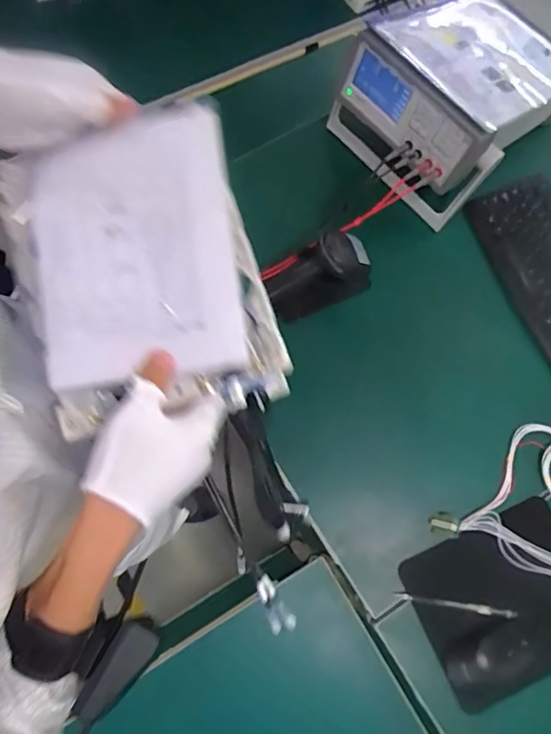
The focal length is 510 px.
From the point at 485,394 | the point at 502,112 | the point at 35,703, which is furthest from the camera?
the point at 485,394

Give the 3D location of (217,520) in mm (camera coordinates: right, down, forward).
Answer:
(-150, 399, 1318)

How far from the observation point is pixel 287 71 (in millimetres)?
1154

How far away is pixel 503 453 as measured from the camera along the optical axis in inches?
28.62

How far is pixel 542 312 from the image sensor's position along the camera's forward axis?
2.534 feet

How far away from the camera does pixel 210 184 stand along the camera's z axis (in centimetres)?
39.9

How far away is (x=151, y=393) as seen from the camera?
0.351 m

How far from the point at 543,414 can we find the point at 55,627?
67.0 cm

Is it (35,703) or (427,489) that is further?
(427,489)

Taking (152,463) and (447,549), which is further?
(447,549)

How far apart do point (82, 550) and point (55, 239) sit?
0.766 feet

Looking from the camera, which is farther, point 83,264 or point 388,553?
point 388,553

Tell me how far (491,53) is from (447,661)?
32.78 inches

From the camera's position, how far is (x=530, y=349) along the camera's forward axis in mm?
764

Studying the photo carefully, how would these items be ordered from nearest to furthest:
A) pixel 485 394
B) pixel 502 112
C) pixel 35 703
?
1. pixel 35 703
2. pixel 502 112
3. pixel 485 394

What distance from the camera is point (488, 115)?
659mm

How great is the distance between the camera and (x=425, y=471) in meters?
0.734

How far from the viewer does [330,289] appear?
72.6 cm

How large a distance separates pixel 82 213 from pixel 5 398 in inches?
6.03

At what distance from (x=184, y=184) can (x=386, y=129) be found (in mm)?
462

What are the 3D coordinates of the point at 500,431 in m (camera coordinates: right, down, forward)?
(0.326, 0.094, 0.737)

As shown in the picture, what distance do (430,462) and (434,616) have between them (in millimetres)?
201

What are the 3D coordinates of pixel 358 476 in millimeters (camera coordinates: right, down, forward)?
(120, 159, 736)
